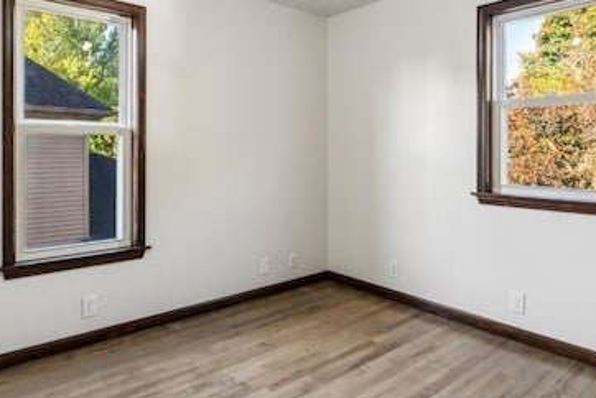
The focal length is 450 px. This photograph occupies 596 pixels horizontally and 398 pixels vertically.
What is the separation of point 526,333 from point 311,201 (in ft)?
6.63

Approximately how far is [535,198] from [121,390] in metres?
2.72

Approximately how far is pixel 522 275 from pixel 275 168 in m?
2.06

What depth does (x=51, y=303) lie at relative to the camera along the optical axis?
2833 mm

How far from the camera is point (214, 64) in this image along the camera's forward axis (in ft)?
11.4

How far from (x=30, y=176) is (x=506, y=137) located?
315 centimetres

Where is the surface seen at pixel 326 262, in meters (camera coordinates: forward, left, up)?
(4.50, -0.28, -0.60)

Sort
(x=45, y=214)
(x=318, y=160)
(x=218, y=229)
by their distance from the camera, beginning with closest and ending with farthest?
1. (x=45, y=214)
2. (x=218, y=229)
3. (x=318, y=160)

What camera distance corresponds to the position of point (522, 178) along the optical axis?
3122 mm

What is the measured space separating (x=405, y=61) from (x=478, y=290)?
1.83m

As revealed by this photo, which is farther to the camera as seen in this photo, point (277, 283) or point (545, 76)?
point (277, 283)

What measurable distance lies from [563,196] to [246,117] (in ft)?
7.76

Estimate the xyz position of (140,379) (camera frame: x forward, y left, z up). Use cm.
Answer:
(260, 87, -98)

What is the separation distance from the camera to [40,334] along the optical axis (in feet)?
9.20

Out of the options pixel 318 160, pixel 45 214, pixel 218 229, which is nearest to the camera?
pixel 45 214

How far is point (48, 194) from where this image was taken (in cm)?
284

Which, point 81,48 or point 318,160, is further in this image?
point 318,160

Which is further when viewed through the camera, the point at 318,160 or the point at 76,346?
the point at 318,160

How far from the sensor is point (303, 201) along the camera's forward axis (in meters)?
4.24

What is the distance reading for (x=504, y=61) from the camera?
3107 mm

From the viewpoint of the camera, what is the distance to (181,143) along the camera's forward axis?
3.35 m

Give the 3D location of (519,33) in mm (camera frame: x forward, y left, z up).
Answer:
(3015, -1513, 1139)

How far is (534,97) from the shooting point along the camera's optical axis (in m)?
2.97
